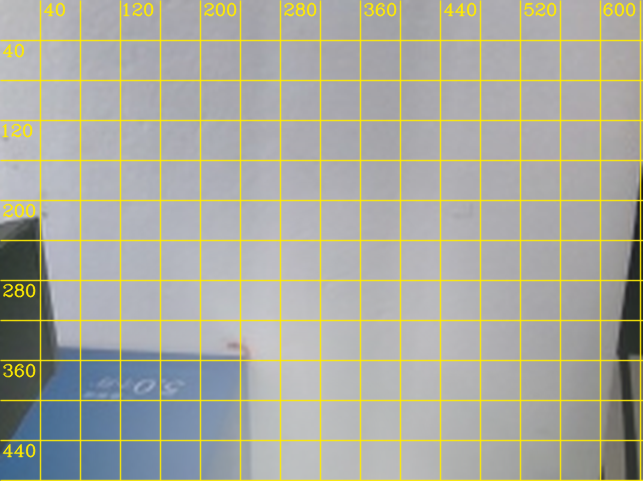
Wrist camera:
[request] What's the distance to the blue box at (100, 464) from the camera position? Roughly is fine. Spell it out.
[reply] Nineteen centimetres
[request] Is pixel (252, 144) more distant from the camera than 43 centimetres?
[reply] No
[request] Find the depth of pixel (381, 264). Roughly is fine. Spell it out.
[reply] Twenty-four centimetres
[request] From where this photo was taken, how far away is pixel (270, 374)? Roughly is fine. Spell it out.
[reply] Twenty-six centimetres
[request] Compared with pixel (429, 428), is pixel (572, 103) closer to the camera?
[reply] Yes
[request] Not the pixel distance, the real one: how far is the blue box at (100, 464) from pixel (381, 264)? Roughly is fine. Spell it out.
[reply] Twelve centimetres
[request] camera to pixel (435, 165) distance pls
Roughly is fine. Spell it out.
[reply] Twenty-three centimetres
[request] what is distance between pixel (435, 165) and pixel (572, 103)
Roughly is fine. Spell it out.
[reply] Five centimetres
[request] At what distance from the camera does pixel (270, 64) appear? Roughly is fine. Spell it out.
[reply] Twenty-three centimetres
